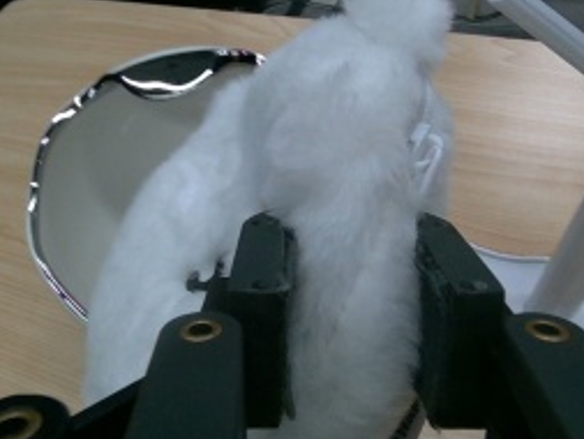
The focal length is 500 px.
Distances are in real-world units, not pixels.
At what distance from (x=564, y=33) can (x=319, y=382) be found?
101 millimetres

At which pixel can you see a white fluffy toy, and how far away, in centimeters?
[347,165], 9.1 centimeters

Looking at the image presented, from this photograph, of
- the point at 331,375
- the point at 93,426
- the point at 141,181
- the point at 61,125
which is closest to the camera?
the point at 93,426

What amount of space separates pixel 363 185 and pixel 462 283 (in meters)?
0.025

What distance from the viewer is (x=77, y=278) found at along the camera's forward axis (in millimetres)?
194

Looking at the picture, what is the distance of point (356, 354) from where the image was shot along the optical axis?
0.280 feet

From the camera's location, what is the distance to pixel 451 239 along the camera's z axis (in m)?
0.090

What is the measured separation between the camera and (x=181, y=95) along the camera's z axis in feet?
0.648

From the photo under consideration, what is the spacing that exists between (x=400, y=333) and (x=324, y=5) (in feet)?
5.225

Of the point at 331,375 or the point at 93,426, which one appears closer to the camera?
the point at 93,426

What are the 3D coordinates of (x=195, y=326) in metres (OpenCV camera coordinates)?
(-0.014, 0.015, 0.071)

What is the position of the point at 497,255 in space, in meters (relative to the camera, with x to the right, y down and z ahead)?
(0.102, 0.018, 0.247)

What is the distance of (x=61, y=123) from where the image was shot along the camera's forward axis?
0.671ft

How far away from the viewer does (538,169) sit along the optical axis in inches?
11.47

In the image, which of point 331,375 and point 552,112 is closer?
point 331,375

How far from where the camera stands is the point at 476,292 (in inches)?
2.87

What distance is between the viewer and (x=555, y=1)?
143.7cm

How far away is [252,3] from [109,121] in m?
1.364
